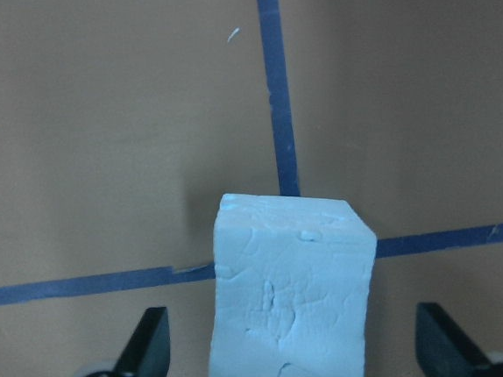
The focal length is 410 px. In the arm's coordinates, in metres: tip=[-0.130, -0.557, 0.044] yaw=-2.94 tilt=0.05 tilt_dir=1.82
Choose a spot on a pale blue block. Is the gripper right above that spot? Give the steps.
Pale blue block: at (295, 256)
Spot straight below the gripper: (288, 305)
Error right in the image: about 0.003 m
Error up in the image: about 0.020 m
Image right, in the arm's axes = (cos(yaw), sin(yaw)) = (cos(-2.94), sin(-2.94)) = (-0.980, -0.200)
Image up, in the arm's axes = (-sin(yaw), cos(yaw)) = (0.200, -0.980)
Move = error right * image right + error up * image up = 0.003 * (-0.980, -0.200) + 0.020 * (0.200, -0.980) = (0.001, -0.020) m
New position = tip + move = (-0.130, -0.557) + (0.001, -0.020) = (-0.129, -0.577) m
Length of the move = sqrt(0.001^2 + (-0.020)^2) = 0.02002 m
Lined up (within 0.02 m)? 0.02002 >= 0.02, so no
